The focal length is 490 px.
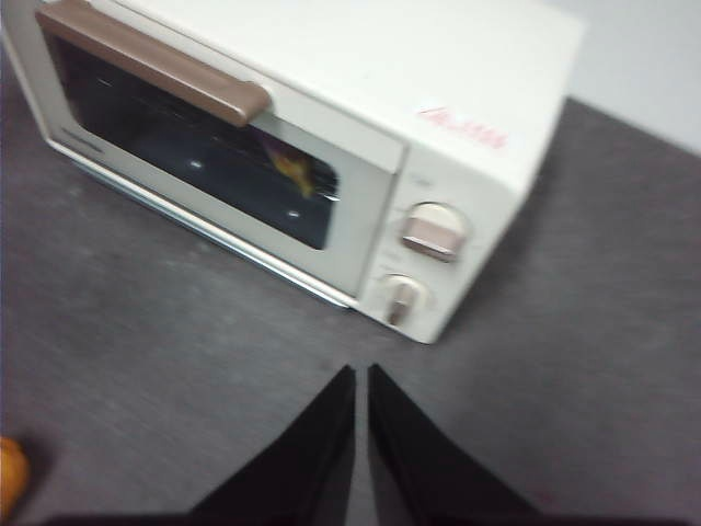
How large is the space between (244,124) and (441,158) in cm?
10.3

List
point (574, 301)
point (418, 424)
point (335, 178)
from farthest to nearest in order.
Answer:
1. point (574, 301)
2. point (335, 178)
3. point (418, 424)

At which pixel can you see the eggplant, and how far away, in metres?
(291,173), 0.316 metres

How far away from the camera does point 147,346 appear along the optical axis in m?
0.368

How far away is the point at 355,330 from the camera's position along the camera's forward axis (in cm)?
40.9

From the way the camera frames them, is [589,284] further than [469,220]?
Yes

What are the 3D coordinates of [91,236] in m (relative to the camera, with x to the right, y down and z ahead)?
(-0.223, -0.021, 0.414)

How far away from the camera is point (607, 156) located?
0.612 meters

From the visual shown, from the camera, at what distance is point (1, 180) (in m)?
0.428

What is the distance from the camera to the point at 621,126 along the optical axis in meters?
0.656

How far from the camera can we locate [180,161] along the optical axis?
376 mm

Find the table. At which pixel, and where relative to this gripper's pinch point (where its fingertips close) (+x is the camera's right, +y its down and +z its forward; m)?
(164, 330), offset (-0.149, 0.023, 0.255)

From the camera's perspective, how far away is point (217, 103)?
0.253 m

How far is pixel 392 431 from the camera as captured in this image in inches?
3.38

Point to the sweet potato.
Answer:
(10, 472)

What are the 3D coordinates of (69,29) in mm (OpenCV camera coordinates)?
(-154, -124, 263)

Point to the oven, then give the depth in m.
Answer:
[437, 88], 0.273 m

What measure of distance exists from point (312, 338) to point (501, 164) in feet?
0.710

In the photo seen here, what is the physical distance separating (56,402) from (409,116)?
0.297 meters

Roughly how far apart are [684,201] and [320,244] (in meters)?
0.478

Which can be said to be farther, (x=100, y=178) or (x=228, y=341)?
(x=100, y=178)
